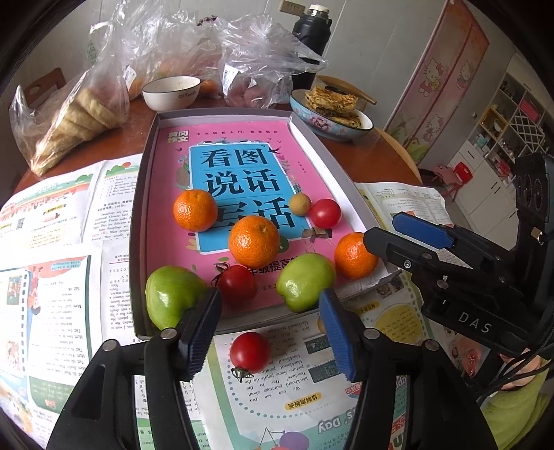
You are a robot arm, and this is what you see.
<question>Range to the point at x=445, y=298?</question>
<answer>Approx. 7.3 cm.</answer>
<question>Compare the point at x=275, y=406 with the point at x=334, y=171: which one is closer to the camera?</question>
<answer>The point at x=275, y=406.</answer>
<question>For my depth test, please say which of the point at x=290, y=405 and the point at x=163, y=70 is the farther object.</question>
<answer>The point at x=163, y=70.</answer>
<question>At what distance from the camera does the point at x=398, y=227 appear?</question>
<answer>Approx. 17.4 cm.</answer>
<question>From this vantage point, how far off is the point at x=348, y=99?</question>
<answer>Approx. 37.1 cm.</answer>
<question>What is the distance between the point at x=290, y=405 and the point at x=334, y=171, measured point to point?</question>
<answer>Approx. 25.8 cm.</answer>
